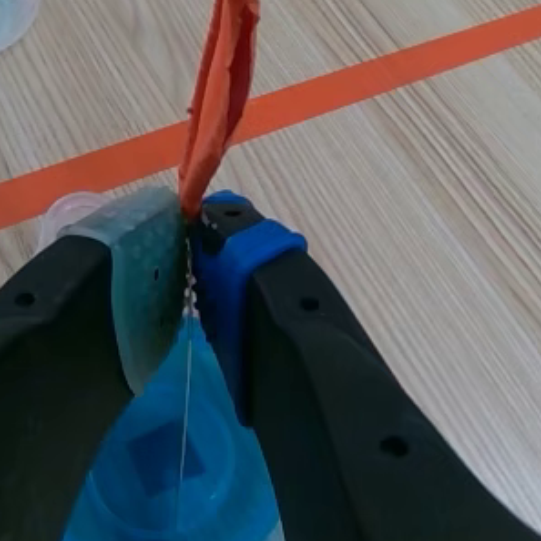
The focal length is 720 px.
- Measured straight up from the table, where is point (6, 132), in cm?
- 0.0 centimeters
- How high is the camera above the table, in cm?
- 25.0 centimeters
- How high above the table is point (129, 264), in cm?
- 15.2 centimeters
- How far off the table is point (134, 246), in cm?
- 15.3 centimeters
